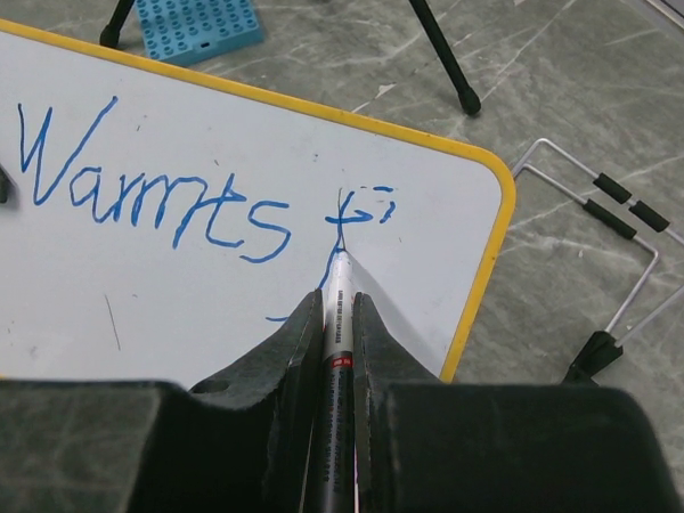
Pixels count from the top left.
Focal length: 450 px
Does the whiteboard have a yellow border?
Yes, the whiteboard has a yellow border.
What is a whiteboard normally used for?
Writing and drawing with erasable markers
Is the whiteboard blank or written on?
The whiteboard is written on.
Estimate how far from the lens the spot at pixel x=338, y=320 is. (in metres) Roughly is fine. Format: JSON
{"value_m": 0.14}
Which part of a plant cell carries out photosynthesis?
The chloroplast
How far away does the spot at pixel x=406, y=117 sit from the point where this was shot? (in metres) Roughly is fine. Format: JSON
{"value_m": 0.47}
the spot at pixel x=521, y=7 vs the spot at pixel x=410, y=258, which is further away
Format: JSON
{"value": "spot at pixel x=521, y=7"}
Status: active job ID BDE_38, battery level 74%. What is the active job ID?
BDE_38
